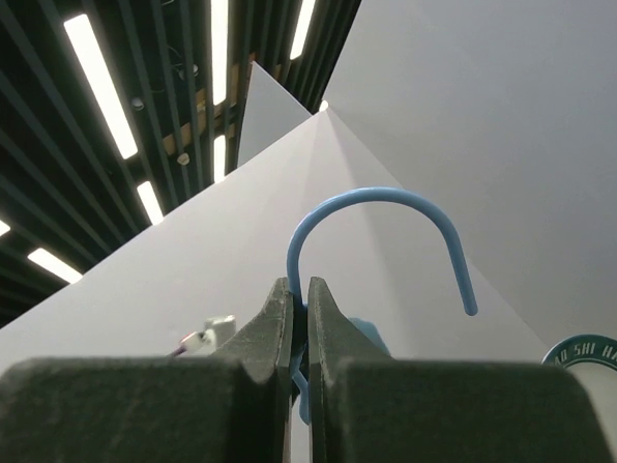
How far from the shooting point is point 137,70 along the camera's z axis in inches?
86.30

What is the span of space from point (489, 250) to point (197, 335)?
77.8cm

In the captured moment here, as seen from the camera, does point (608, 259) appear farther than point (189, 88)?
No

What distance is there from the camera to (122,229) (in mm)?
3625

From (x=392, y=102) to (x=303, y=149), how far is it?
26.1 cm

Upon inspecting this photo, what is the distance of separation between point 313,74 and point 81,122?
217.8cm

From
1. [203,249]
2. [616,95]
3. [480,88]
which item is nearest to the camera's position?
[616,95]

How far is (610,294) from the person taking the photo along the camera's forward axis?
784mm

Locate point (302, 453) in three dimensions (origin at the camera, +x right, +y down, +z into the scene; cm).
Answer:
(-1.2, 47.0, 85.3)

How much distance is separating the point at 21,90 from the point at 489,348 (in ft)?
7.109

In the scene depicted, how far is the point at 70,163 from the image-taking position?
8.066ft

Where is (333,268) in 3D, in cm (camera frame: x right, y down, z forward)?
(6.1, 9.0, 98.0)

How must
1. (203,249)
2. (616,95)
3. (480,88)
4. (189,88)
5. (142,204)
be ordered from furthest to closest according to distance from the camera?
(142,204) > (189,88) > (203,249) > (480,88) > (616,95)

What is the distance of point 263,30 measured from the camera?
2705 mm

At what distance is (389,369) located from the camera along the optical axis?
34mm

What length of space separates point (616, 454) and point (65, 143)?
104.39 inches

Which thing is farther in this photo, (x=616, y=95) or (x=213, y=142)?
(x=213, y=142)

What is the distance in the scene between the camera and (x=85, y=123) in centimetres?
227.8

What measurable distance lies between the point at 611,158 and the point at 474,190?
0.921 feet

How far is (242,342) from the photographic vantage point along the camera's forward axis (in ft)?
0.284

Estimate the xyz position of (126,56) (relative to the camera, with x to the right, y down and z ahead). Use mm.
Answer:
(-954, -918, 2120)

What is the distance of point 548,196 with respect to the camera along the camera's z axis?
76.4 centimetres

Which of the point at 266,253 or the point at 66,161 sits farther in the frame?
the point at 66,161
